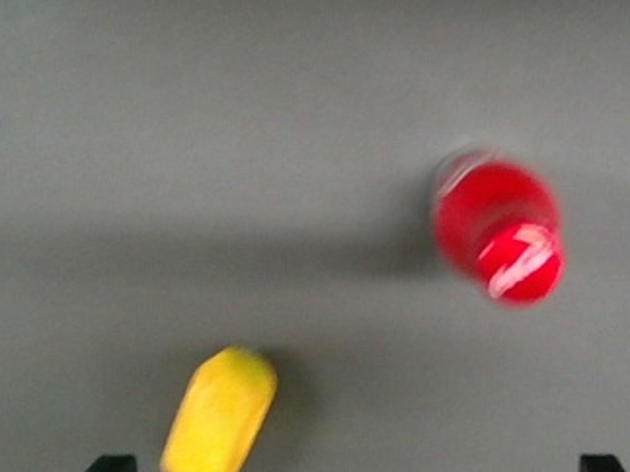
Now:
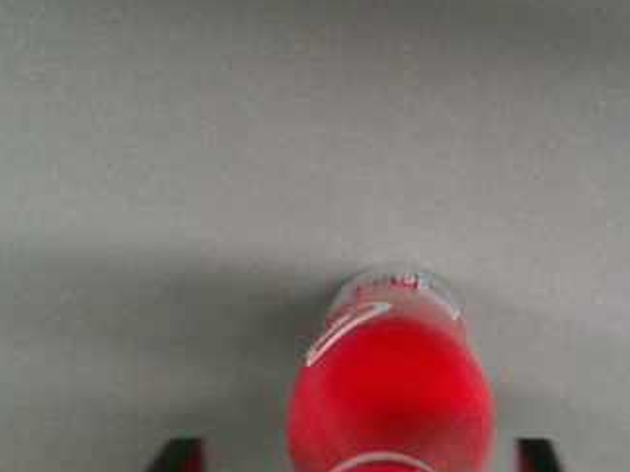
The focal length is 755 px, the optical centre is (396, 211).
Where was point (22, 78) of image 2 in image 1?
[200, 36]
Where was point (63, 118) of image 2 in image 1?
[232, 62]
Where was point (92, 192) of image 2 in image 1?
[257, 113]
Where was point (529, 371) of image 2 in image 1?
[576, 215]
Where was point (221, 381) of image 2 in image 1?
[359, 239]
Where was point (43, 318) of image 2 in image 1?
[231, 206]
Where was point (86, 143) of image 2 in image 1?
[250, 78]
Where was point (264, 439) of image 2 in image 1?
[392, 278]
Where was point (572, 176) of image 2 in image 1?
[597, 72]
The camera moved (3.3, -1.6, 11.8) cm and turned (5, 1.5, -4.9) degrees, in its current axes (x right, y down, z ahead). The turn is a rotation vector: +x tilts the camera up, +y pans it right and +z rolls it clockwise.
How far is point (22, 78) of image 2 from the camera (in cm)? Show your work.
Same point in image 1: (200, 36)
Lens distortion: small
Corrected for the turn = (200, 36) rotated by (-5, -1.5, 4.9) degrees = (195, 87)
Parallax in x = 195 − 22 = 173 px
Pixels from centre = 195 − 396 = -201 px
Depth = (focal length × move right − pixels from centre × move ahead) / parallax = (755 × 3.3 − (-201) × 11.8) / 173 = (2491.5 − (-2371.8)) / 173 = 4863.3 / 173 = 28.1 cm
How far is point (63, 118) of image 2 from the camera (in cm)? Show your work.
Same point in image 1: (232, 62)
Lens distortion: small
Corrected for the turn = (232, 62) rotated by (-5, -1.5, 4.9) degrees = (224, 115)
Parallax in x = 224 − 63 = 161 px
Pixels from centre = 224 − 396 = -172 px
Depth = (focal length × move right − pixels from centre × move ahead) / parallax = (755 × 3.3 − (-172) × 11.8) / 161 = (2491.5 − (-2029.6)) / 161 = 4521.1 / 161 = 28.1 cm
